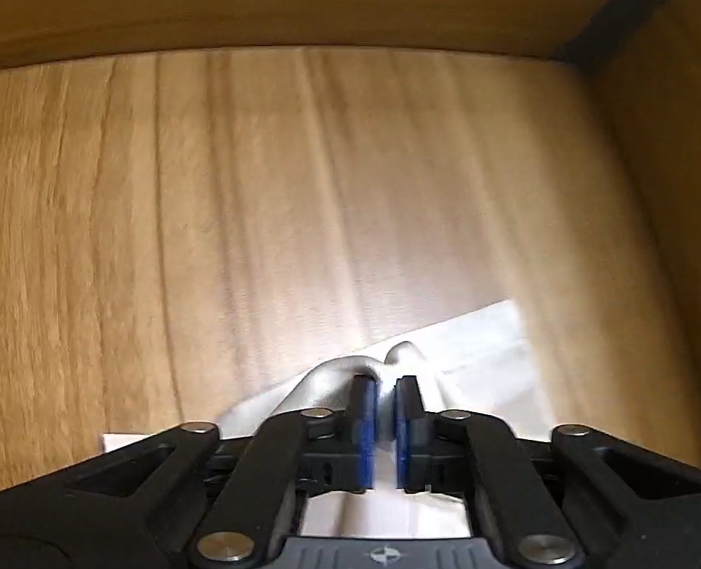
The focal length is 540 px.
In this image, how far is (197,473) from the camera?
0.245 ft

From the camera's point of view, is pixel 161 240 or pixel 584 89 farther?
pixel 584 89

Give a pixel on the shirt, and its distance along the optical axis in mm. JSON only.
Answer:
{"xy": [475, 354], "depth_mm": 226}

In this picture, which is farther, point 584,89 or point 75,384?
point 584,89

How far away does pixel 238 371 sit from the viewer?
7.92 inches

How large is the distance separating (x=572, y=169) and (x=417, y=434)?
9.49 inches

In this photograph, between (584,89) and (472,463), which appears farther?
(584,89)

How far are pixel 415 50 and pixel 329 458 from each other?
10.15 inches

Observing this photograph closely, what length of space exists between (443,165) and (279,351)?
0.405ft

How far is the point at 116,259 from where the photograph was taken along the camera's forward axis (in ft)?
0.67

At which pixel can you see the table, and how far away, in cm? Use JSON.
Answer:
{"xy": [181, 237], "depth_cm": 21.6}

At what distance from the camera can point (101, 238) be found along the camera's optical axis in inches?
8.12

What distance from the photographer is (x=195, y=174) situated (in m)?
0.23

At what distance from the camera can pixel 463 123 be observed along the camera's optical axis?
276 mm

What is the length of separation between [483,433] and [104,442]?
0.15m

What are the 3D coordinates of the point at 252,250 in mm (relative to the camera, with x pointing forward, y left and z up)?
(221, 40, 14)

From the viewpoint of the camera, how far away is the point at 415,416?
9.8 centimetres

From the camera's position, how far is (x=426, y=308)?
0.23m

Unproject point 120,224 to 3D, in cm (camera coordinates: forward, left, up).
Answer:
(21.0, 9.5, 2.4)
